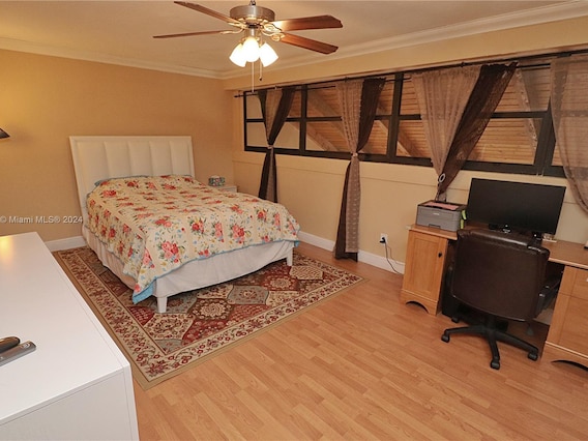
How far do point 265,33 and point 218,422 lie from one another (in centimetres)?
219

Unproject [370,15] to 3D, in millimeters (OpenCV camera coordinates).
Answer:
(572, -1554, 2532)

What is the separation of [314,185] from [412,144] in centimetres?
136

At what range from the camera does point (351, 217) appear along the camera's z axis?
3919 millimetres

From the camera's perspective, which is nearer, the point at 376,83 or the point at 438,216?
the point at 438,216

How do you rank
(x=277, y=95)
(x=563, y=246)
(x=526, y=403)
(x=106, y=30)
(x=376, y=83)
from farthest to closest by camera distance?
1. (x=277, y=95)
2. (x=376, y=83)
3. (x=106, y=30)
4. (x=563, y=246)
5. (x=526, y=403)

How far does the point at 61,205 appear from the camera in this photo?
13.0 ft

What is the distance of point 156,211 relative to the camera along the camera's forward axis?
10.0ft

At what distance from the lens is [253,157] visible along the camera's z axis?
17.2 ft

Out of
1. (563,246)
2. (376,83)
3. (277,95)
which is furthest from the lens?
(277,95)

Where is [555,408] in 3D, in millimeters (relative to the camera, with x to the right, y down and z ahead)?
(1502, 1082, 1969)

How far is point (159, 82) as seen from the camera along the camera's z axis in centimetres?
448

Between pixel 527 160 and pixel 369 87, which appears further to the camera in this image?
pixel 369 87

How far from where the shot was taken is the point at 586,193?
2.50 meters

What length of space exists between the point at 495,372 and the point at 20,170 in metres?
4.88

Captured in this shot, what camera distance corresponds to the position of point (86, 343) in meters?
1.06

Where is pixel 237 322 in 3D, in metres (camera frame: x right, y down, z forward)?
(-0.46, 0.82, 2.66)

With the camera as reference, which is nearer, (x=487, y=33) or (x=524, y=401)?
(x=524, y=401)

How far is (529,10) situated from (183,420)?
135 inches

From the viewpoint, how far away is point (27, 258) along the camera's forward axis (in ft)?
5.47

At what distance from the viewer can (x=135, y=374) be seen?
205 centimetres

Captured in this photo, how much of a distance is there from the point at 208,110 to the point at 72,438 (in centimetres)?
483

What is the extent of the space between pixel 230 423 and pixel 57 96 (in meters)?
3.99
